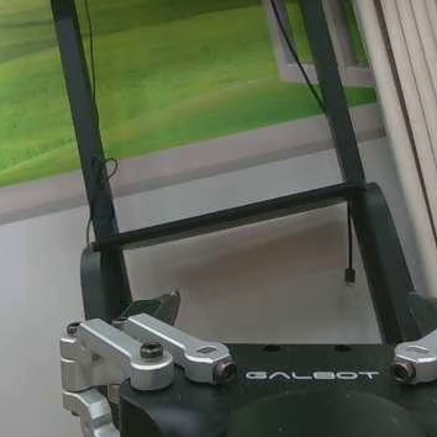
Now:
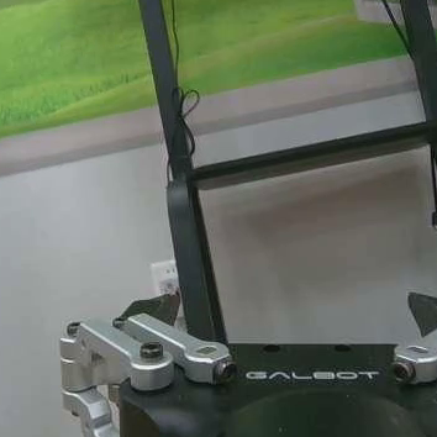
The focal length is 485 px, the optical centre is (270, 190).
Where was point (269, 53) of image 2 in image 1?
[196, 115]
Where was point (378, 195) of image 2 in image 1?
[302, 249]
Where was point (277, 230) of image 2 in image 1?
[205, 284]
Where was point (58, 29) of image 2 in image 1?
out of view
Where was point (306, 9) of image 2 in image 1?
[231, 72]
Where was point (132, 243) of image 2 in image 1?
[66, 300]
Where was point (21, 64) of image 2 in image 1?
out of view
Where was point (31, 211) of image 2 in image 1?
out of view
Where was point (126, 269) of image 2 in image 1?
[60, 326]
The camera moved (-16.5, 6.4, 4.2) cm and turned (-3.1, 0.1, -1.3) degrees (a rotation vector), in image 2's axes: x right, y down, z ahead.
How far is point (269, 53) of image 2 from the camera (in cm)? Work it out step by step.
Same point in image 1: (196, 115)
Lens distortion: small
Corrected for the turn = (196, 115) rotated by (3.1, -0.1, 1.3) degrees = (196, 86)
Disparity in x = 196 − 269 = -73 px
Pixels from centre = 196 − 270 = -74 px
Depth = (focal length × move right − pixels from centre × move ahead) ÷ disparity = (485 × (-16.5) − (-74) × 4.2) ÷ (-73) = (-8002.5 − (-310.8)) ÷ (-73) = -7691.7 ÷ (-73) = 105.4 cm
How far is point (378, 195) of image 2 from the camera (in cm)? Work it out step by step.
Same point in image 1: (302, 249)
Lens distortion: small
Corrected for the turn = (302, 249) rotated by (3.1, -0.1, 1.3) degrees = (300, 223)
Disparity in x = 300 − 378 = -78 px
Pixels from centre = 300 − 270 = 30 px
Depth = (focal length × move right − pixels from centre × move ahead) ÷ disparity = (485 × (-16.5) − 30 × 4.2) ÷ (-78) = (-8002.5 − 126) ÷ (-78) = -8128.5 ÷ (-78) = 104.2 cm
